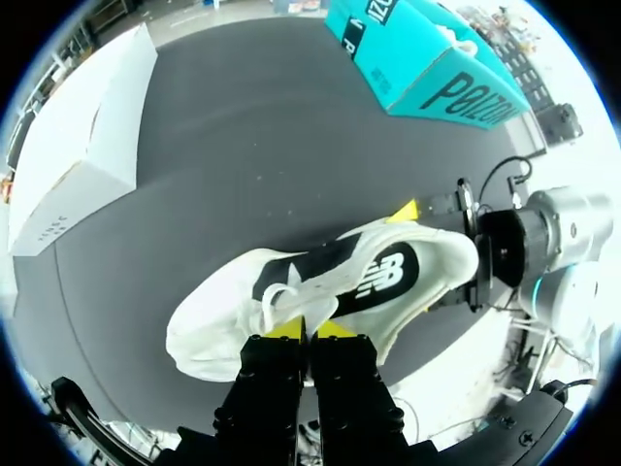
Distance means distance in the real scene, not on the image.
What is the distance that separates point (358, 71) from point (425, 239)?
0.939 feet

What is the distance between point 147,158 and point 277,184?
17.5 centimetres

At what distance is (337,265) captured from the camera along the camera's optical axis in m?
0.141

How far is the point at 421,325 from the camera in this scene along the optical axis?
0.245 meters

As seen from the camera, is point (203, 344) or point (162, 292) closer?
point (203, 344)

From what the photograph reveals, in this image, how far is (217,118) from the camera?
201mm

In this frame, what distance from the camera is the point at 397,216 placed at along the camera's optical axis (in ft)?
0.657

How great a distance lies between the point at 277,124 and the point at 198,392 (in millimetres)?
352

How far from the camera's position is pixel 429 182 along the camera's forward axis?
25.6cm

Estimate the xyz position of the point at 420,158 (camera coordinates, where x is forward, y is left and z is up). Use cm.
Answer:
(25.5, -16.2, 11.7)

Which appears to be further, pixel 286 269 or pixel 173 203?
pixel 173 203

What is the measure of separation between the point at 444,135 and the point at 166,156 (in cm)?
42.8

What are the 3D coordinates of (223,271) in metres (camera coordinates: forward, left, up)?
(0.180, 0.082, -0.031)

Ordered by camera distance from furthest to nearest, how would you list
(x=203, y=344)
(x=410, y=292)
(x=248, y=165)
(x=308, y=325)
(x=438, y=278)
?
(x=248, y=165), (x=410, y=292), (x=438, y=278), (x=203, y=344), (x=308, y=325)

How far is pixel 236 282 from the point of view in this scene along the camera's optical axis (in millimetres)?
159

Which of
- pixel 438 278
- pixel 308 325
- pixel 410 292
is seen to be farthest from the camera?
pixel 410 292

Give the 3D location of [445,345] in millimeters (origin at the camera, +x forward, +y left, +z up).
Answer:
(258, -230, -182)

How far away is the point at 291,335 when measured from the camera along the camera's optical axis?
9.4cm

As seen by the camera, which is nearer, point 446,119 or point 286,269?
point 286,269

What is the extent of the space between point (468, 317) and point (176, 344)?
0.432m

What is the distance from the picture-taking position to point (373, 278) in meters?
0.189

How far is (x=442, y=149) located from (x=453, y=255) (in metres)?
0.228

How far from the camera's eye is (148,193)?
0.592 feet
